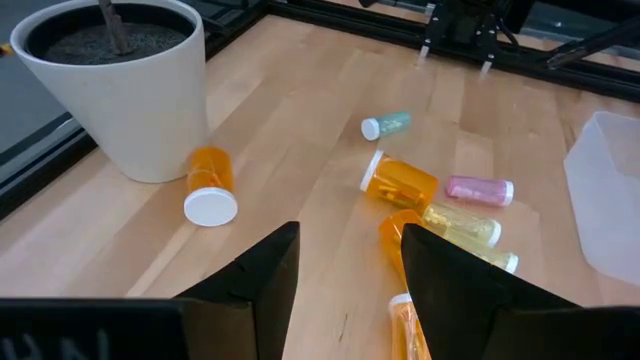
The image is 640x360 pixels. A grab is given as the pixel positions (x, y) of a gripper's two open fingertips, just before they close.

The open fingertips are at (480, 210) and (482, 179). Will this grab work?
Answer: Yes

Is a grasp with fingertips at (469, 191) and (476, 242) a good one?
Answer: No

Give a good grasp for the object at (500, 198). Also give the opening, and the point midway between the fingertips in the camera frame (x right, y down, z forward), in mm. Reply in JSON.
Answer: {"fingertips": [[436, 185], [515, 207]], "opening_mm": 85, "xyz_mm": [165, 14, 349]}

